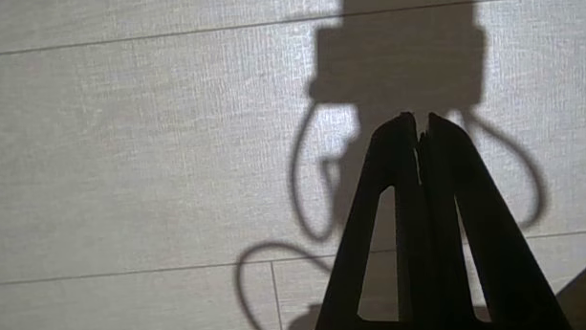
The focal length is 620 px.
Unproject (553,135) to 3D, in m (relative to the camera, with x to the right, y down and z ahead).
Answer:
(0.212, -0.024, 0.483)

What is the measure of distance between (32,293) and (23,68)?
0.200m

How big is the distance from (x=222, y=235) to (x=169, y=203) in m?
0.052

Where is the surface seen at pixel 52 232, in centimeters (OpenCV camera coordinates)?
(-20.6, 5.9, 56.4)

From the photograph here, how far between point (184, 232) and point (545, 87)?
32.4 centimetres

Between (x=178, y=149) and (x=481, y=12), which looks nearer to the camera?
(x=481, y=12)

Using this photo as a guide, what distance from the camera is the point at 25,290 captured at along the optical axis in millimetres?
582

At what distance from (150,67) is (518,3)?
296 millimetres

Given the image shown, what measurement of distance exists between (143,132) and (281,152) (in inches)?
4.51

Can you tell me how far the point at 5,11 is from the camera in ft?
1.710

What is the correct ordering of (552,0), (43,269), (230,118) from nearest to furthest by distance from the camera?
(552,0)
(230,118)
(43,269)

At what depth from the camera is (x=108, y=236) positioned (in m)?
0.557

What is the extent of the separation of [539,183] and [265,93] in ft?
0.776

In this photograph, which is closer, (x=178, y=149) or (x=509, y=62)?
(x=509, y=62)

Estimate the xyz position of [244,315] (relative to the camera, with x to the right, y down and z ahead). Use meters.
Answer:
(-0.041, 0.132, 0.557)

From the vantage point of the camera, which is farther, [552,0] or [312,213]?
[312,213]

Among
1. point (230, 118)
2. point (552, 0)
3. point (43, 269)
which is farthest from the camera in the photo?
point (43, 269)

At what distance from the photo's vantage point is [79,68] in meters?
0.524

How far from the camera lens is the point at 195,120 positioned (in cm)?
52.1

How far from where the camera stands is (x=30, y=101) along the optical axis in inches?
21.13

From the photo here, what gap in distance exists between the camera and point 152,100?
52.2cm

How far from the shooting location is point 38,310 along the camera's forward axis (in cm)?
58.5

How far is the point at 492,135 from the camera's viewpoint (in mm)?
491
